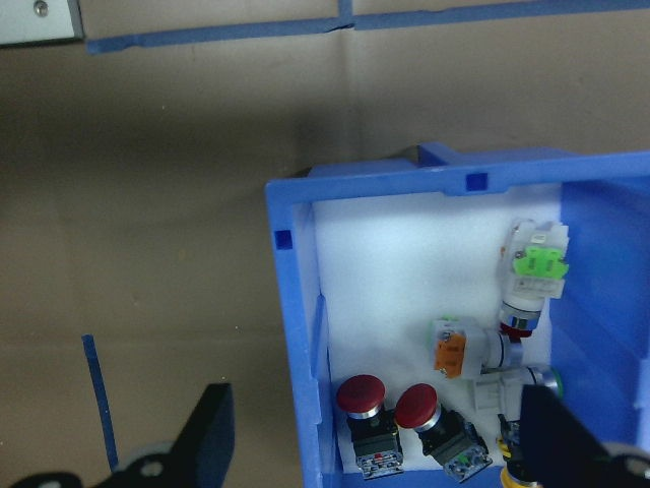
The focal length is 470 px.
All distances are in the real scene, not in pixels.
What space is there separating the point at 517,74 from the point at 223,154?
0.222m

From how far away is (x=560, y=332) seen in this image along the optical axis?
350 millimetres

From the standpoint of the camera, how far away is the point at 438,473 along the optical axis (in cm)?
40.3

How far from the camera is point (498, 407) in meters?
0.354

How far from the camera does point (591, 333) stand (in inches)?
12.19

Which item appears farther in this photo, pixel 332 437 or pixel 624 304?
pixel 332 437

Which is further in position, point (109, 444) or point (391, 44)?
point (109, 444)

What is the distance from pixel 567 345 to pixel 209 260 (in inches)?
11.01

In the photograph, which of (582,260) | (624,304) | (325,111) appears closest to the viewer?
(624,304)

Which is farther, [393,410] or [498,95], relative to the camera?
[393,410]

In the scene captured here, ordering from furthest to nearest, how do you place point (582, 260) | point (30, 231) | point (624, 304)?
1. point (30, 231)
2. point (582, 260)
3. point (624, 304)

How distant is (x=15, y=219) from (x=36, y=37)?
0.467 ft

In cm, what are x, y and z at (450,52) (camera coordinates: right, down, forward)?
(8.6, -13.6, 33.3)

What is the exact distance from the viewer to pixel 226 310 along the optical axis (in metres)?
0.394

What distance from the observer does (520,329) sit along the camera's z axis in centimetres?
33.3

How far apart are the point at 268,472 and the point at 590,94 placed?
416mm

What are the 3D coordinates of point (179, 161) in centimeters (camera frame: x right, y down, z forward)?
(-11.5, -6.4, 36.1)

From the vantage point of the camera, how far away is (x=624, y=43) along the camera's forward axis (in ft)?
1.075

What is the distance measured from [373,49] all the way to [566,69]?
13.8 cm

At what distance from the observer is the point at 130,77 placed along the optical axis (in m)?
0.346

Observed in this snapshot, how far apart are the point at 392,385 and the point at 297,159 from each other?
195 mm

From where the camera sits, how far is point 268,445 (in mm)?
430

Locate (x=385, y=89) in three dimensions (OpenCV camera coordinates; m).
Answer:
(0.041, -0.112, 0.342)
